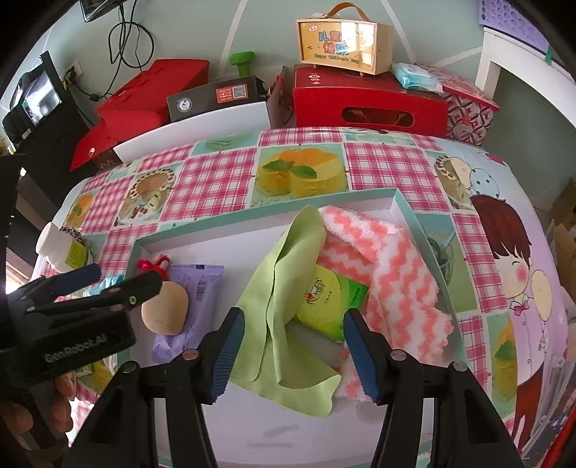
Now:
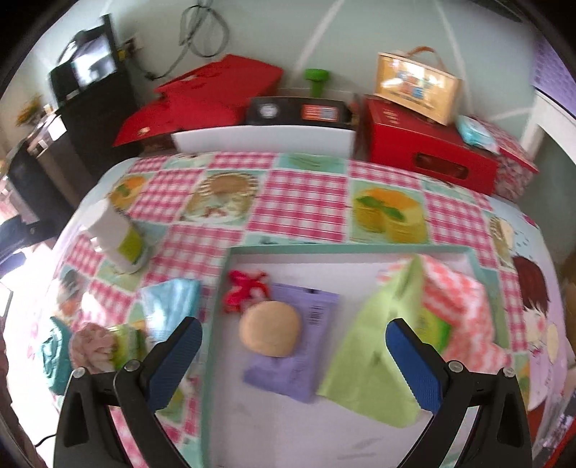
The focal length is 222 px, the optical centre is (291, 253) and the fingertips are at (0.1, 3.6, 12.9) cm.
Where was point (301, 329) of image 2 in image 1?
[188, 305]
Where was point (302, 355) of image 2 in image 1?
[190, 332]
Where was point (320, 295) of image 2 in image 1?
[208, 269]
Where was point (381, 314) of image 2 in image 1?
[266, 279]
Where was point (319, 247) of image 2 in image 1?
[213, 221]
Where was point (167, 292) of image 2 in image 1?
[100, 290]
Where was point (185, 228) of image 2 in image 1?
[118, 232]
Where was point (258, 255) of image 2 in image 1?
[162, 242]
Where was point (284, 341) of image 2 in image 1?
[170, 318]
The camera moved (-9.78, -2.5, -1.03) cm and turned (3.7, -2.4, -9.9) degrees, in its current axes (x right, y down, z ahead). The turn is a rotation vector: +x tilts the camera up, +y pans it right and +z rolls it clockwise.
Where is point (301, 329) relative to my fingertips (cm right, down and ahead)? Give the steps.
Match in image 1: (188, 305)
Lens distortion: too large to triangulate
Depth: about 18.7 cm
Right of the camera: about 0.8 cm
Down from the camera: about 6.6 cm
Offset = (right, down, depth) - fingertips = (0.8, 6.6, 18.7) - (0.1, 3.6, 12.9) = (0.7, 3.0, 5.8) cm
Is that point where the fingertips would close? no
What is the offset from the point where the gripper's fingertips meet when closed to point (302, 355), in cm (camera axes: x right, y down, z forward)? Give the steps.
Match in image 1: (190, 332)
Lens distortion: too large to triangulate
Depth: about 17.4 cm
Right of the camera: about 0.9 cm
Down from the camera: about 8.7 cm
Offset = (right, down, depth) - fingertips = (0.9, 8.7, 17.4) - (0.1, 3.6, 12.9) = (0.8, 5.1, 4.5) cm
Is that point where the fingertips would close? no
